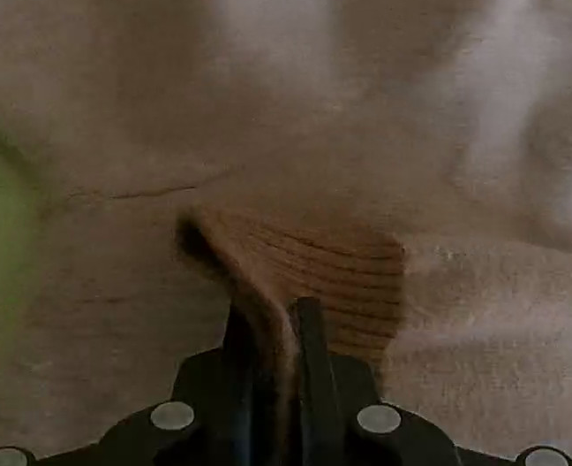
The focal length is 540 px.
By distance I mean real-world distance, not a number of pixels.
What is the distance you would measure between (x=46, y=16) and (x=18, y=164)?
4.7 cm

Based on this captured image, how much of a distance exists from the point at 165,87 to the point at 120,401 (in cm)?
8.8

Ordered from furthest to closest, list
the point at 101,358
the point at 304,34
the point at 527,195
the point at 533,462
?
the point at 527,195 > the point at 304,34 > the point at 101,358 > the point at 533,462

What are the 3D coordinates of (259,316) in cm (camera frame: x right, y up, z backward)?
(-0.5, -1.6, -10.6)

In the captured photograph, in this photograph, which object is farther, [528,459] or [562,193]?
[562,193]

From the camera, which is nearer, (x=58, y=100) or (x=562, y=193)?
(x=58, y=100)

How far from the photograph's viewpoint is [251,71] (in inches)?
6.29

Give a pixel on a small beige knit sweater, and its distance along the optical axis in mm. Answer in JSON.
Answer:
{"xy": [109, 1], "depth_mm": 152}

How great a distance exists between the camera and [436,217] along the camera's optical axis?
18.1cm

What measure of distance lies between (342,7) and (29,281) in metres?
0.139

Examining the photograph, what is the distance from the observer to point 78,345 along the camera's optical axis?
0.424 ft

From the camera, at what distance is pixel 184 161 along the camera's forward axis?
0.154m

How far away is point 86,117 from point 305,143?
0.067 meters

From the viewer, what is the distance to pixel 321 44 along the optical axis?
0.177 meters

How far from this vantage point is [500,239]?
0.188 metres

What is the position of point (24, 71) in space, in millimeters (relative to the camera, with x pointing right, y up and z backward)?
(-76, 45, -141)

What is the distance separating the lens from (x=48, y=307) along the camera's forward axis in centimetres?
13.1

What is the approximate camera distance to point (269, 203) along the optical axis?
0.526ft
